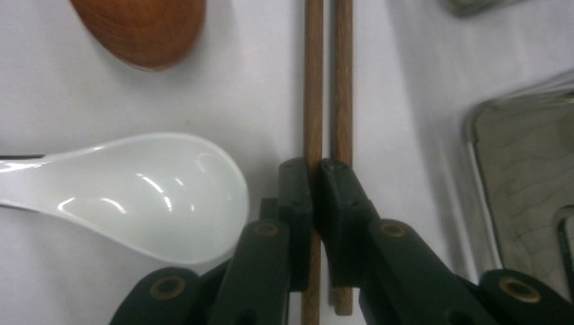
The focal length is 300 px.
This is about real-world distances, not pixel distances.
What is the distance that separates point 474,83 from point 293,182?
92mm

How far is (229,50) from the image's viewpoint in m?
0.107

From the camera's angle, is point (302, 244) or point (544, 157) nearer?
point (302, 244)

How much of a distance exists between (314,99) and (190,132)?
47 millimetres

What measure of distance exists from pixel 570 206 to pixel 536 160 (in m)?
0.016

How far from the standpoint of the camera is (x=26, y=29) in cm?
9.8

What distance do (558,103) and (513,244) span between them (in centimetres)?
5.9

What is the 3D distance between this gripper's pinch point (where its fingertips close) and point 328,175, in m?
0.028

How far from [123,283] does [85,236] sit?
0.075ft

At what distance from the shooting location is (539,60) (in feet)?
0.398

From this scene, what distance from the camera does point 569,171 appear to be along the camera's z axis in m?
0.086

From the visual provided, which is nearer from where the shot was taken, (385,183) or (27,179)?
(27,179)

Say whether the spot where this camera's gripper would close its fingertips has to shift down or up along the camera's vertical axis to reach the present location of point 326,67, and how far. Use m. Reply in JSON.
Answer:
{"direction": "up", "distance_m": 0.041}

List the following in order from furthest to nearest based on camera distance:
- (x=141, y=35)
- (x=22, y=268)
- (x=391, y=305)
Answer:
1. (x=22, y=268)
2. (x=141, y=35)
3. (x=391, y=305)

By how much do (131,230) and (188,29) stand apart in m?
0.067

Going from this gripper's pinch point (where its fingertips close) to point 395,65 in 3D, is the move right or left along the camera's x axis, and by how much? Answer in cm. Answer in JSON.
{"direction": "right", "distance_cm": 3.4}

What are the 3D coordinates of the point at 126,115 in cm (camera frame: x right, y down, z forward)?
(-5.7, -1.7, 10.5)

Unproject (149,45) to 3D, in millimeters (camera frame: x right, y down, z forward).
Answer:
(-40, -34, 85)

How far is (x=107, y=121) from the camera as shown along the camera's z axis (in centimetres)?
10.4

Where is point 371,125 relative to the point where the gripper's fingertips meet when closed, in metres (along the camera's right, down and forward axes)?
(0.025, -0.021, 0.004)

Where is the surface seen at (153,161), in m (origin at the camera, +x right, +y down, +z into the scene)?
(-0.043, 0.000, 0.096)

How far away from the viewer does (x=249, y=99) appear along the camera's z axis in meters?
0.110

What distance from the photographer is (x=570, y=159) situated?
8.5cm

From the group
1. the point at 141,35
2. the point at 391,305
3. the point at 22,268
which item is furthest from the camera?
the point at 22,268

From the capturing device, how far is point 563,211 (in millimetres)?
91

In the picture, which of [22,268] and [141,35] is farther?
[22,268]

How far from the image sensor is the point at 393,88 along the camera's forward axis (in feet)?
0.379
